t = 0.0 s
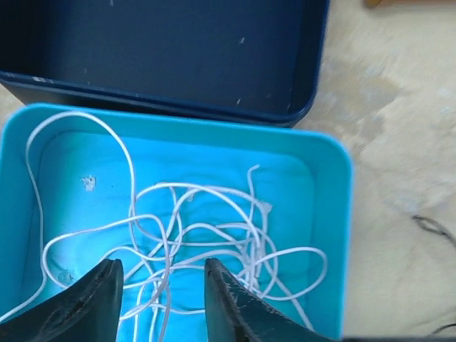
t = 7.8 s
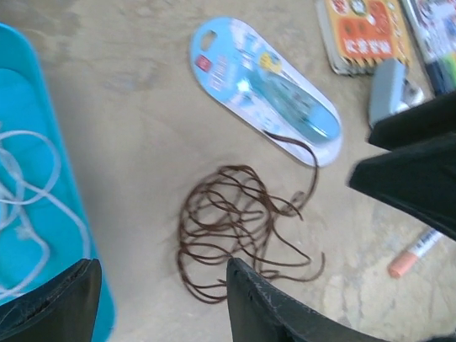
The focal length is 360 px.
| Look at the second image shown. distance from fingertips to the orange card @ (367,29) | 14.0 inches. |
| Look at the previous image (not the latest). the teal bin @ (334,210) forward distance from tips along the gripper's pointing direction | 2.0 inches. |
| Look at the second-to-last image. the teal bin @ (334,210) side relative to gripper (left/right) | Right. |
